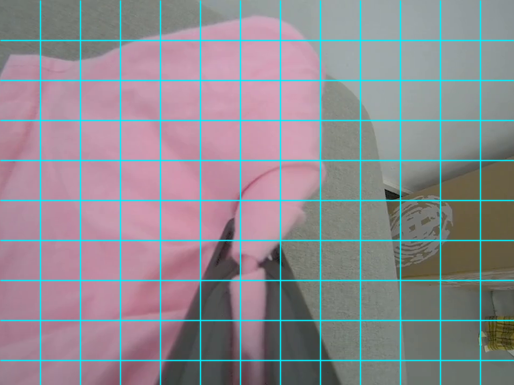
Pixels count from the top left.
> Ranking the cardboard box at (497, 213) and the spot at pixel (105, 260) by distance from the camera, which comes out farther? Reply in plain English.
Given the cardboard box at (497, 213) and the spot at pixel (105, 260), the farther one from the lens is the cardboard box at (497, 213).
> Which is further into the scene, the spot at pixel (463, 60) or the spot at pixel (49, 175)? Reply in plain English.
Of the spot at pixel (463, 60) and the spot at pixel (49, 175), the one with the larger depth is the spot at pixel (463, 60).
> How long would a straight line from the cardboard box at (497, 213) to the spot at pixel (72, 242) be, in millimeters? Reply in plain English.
The distance from the cardboard box at (497, 213) to the spot at pixel (72, 242) is 752mm.
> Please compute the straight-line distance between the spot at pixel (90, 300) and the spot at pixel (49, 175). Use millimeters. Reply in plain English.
The distance of the spot at pixel (90, 300) from the spot at pixel (49, 175) is about 70mm.
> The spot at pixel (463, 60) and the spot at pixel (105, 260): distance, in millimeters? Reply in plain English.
The actual distance between the spot at pixel (463, 60) and the spot at pixel (105, 260) is close to 583mm.
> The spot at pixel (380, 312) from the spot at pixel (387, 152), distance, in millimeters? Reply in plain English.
A string stretched from the spot at pixel (380, 312) to the spot at pixel (387, 152) would measure 536mm.
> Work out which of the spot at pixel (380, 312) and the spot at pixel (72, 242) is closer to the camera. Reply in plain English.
From the camera's viewpoint, the closer of the spot at pixel (380, 312) and the spot at pixel (72, 242) is the spot at pixel (72, 242).
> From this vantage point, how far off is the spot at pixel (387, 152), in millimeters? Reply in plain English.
The spot at pixel (387, 152) has a depth from the camera of 690mm.
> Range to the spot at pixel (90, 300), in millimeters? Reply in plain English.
From where the picture was taken, the spot at pixel (90, 300) is about 126mm away.
